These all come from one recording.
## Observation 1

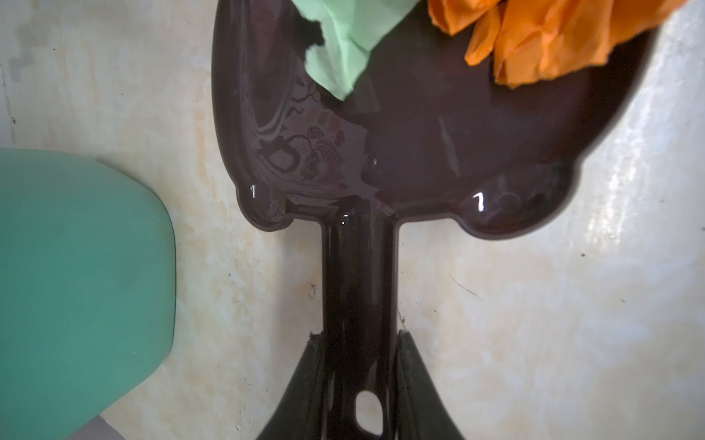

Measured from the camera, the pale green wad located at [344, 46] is 81 mm away.
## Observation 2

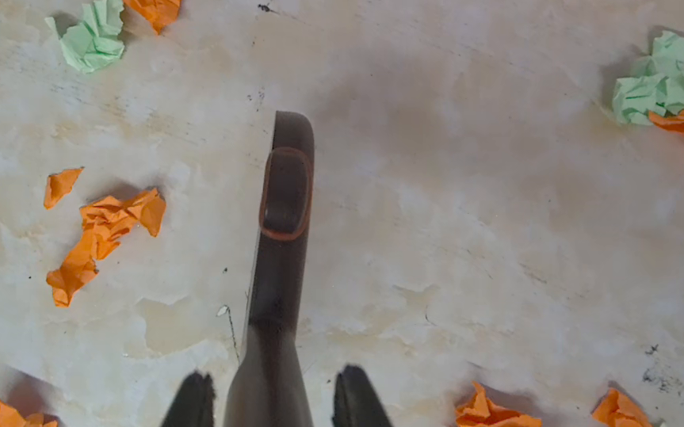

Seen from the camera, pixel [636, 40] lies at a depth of 394 mm.
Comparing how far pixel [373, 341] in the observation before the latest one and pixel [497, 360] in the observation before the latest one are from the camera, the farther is pixel [497, 360] in the observation before the latest one.
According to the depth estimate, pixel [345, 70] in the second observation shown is 345 mm from the camera.
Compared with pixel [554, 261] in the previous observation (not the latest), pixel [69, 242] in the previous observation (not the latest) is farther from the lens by 46 mm.
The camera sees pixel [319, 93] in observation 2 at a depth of 341 mm.
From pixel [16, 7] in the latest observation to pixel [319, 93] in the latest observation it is 201 mm.
